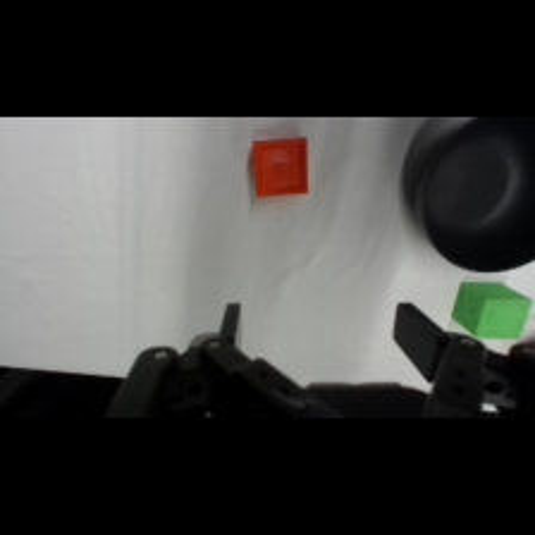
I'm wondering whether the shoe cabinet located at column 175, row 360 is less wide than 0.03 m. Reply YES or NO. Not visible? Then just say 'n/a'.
n/a
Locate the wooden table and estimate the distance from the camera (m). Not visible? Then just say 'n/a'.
n/a
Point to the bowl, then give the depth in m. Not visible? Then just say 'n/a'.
column 476, row 197, 0.355 m
